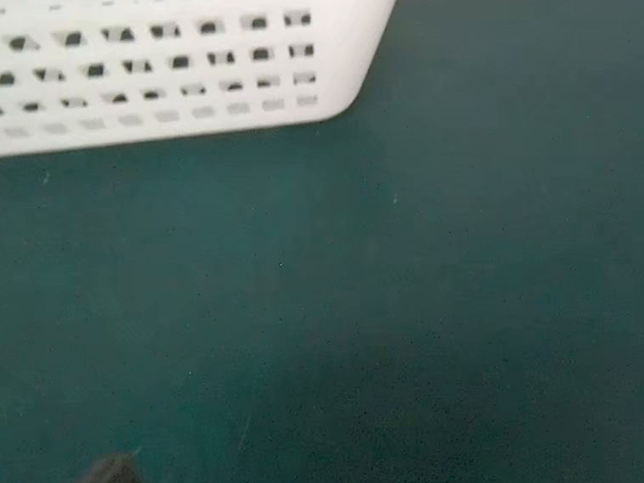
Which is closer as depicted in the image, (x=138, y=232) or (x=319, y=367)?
(x=319, y=367)

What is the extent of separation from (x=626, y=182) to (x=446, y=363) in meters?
0.10

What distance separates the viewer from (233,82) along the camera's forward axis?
188 mm

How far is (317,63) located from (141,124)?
0.211 feet

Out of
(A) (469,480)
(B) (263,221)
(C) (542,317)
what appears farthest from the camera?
(B) (263,221)

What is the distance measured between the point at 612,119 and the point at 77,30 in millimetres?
186

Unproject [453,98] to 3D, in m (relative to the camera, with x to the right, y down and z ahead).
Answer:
(0.053, -0.053, 0.215)

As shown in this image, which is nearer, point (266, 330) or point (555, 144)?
point (266, 330)

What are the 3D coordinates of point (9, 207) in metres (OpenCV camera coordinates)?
(-0.098, -0.012, 0.201)

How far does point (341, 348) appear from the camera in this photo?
17.2 centimetres

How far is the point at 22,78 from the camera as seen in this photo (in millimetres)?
178

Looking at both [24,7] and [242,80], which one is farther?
[242,80]

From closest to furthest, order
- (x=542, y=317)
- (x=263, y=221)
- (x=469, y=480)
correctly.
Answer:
1. (x=469, y=480)
2. (x=542, y=317)
3. (x=263, y=221)

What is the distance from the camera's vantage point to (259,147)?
0.684 feet

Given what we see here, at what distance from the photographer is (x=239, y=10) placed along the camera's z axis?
0.16 metres

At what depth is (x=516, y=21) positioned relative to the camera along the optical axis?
0.23 metres

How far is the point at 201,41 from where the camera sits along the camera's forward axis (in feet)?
0.55

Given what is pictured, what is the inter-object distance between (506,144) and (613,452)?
102 millimetres

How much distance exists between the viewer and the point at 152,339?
17.7 centimetres

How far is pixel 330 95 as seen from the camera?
0.648 feet

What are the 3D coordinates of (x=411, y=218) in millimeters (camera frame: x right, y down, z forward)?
(32, -8, 192)

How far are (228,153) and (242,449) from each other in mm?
93
